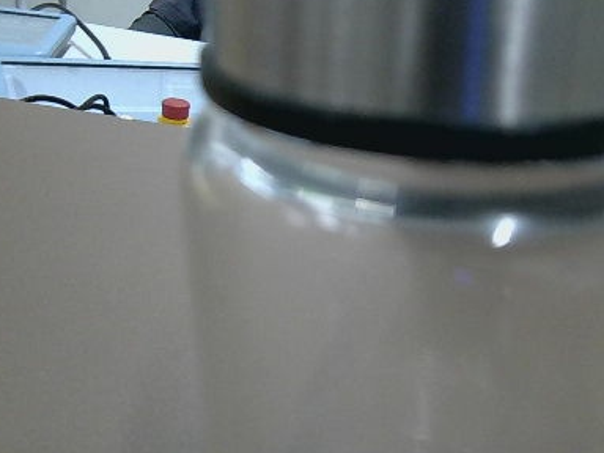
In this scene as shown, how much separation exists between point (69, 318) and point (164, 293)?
0.046m

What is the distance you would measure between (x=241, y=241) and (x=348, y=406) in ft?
0.363

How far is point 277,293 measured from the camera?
0.292 m

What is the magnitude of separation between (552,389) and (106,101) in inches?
17.82

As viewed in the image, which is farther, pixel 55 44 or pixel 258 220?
pixel 55 44

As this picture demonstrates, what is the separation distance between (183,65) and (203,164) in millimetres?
549

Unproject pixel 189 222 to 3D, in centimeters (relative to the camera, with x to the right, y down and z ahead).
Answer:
(-6.0, -0.2, 39.1)

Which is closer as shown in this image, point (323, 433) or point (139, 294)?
point (323, 433)

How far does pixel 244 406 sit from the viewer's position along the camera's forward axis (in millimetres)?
261

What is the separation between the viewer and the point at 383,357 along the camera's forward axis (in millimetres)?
261

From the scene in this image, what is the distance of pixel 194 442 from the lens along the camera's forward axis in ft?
0.854

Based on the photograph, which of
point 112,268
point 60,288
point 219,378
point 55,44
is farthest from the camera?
point 55,44

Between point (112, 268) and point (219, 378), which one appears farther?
point (112, 268)

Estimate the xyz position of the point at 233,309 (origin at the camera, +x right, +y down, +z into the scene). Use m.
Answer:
(-0.028, 0.034, 0.301)

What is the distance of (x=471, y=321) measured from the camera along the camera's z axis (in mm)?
286

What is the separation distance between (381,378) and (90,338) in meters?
0.126

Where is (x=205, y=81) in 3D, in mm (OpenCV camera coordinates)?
(-63, -95, 478)

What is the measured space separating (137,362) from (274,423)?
0.075 m

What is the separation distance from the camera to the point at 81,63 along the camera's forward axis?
86.7 cm

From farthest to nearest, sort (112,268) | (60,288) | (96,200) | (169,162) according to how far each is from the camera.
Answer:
(169,162) → (96,200) → (112,268) → (60,288)

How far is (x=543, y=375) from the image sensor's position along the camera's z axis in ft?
0.911

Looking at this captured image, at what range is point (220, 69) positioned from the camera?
1.501 ft

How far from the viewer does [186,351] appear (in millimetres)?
307
